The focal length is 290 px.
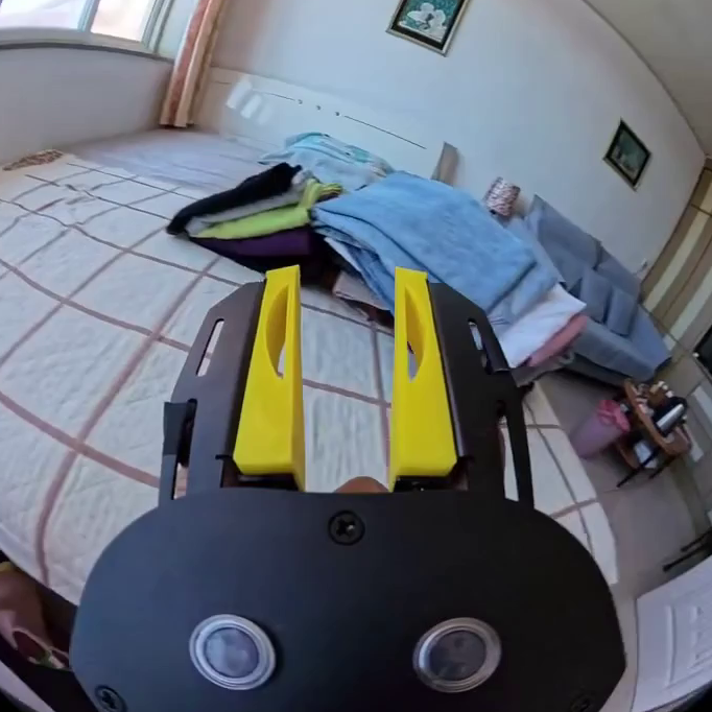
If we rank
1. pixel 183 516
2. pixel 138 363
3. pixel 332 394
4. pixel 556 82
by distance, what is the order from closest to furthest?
pixel 183 516 → pixel 138 363 → pixel 332 394 → pixel 556 82

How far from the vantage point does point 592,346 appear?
1.58 metres

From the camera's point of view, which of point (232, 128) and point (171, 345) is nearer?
point (171, 345)

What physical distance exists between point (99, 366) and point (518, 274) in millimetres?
629

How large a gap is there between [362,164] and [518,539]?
173.9cm

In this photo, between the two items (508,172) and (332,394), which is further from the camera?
(508,172)

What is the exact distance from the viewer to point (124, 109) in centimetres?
83.4

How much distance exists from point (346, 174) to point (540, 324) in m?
1.27

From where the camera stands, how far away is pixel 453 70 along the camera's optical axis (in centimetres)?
122.7

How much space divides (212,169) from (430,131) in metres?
1.42

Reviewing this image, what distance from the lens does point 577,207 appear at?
1.76 metres

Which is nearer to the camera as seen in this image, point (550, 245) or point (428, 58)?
point (428, 58)

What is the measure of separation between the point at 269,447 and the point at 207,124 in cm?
220.6

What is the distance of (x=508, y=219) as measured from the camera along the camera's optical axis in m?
1.76

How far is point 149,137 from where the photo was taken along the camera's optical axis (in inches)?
39.17

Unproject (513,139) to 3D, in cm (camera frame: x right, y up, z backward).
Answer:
(112.2, 145.8, -149.1)

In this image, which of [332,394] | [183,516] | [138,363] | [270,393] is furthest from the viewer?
[332,394]

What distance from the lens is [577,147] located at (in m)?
1.46

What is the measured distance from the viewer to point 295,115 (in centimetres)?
141.3

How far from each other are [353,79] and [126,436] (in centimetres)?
208.2

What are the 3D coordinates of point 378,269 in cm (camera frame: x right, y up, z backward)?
(3.9, 14.5, -48.0)

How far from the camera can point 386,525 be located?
50 mm

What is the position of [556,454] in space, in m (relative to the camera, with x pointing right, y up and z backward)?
(0.398, -0.211, -0.495)
